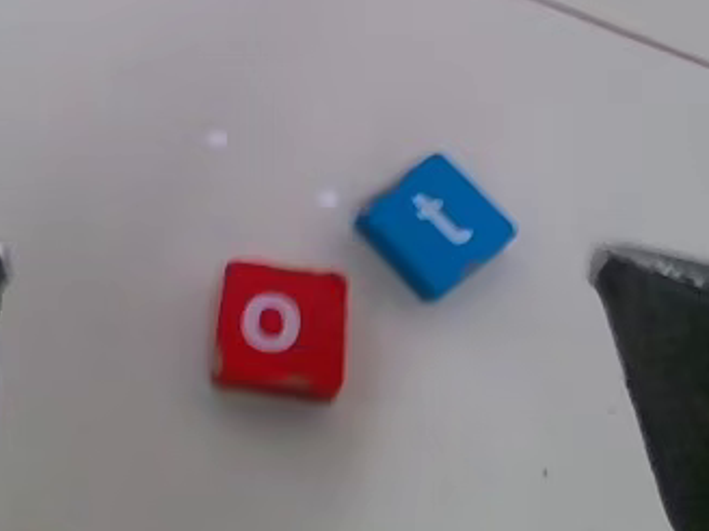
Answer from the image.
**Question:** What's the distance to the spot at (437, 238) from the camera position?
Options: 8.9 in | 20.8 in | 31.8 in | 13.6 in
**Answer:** 8.9 in

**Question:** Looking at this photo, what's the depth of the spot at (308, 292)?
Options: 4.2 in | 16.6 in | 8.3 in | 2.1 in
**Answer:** 8.3 in

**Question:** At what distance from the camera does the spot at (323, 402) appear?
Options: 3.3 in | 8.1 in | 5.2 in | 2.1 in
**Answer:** 8.1 in

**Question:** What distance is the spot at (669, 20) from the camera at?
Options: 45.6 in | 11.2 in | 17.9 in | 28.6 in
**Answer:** 11.2 in

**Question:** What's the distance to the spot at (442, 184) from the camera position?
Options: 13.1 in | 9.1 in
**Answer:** 9.1 in

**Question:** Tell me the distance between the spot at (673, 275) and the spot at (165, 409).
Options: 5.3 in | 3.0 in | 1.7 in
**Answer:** 5.3 in

